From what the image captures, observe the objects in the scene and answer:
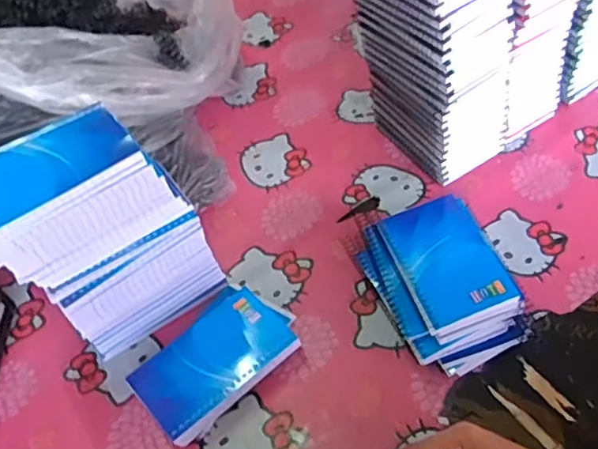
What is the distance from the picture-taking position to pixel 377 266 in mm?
586

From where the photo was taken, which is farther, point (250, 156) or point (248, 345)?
point (250, 156)

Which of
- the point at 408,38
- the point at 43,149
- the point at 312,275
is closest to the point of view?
the point at 43,149

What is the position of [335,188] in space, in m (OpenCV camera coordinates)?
(0.043, -0.041, 0.719)

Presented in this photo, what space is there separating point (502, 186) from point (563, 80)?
157 mm

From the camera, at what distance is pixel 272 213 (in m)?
0.710

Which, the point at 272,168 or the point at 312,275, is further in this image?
the point at 272,168

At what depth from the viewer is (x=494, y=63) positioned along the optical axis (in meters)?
0.599

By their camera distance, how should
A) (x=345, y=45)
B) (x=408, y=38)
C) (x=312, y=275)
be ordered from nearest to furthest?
(x=408, y=38)
(x=312, y=275)
(x=345, y=45)

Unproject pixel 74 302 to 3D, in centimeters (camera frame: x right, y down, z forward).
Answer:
(-18.7, 6.6, 56.2)

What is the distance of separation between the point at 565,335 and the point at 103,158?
16.72 inches

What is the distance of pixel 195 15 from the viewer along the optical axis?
0.723m

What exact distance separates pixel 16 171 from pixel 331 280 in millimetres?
292

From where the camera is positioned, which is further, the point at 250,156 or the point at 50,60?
the point at 250,156

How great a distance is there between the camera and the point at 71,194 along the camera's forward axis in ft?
1.637

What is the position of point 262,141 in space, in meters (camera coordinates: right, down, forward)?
(-0.042, -0.102, 0.785)

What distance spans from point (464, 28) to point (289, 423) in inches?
15.07

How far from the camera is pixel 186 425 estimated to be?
0.541 meters

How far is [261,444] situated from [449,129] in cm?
35.0

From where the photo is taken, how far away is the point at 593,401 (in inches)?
19.99

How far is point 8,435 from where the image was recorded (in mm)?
599

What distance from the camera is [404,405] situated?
539 mm

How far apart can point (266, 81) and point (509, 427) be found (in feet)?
1.819
